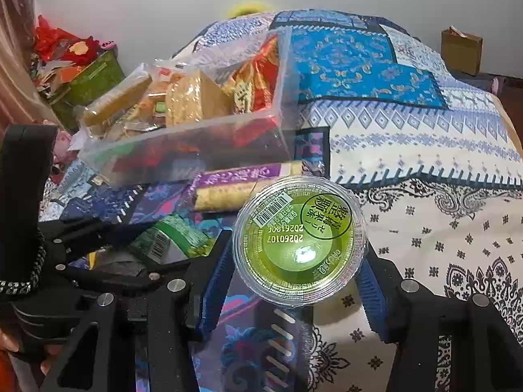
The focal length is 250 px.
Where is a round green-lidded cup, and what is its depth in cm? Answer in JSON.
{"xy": [299, 236], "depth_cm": 10.2}
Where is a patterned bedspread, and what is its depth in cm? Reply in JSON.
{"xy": [419, 144], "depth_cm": 20.6}
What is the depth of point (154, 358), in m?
0.043
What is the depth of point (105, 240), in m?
0.151
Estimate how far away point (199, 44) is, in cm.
46.5
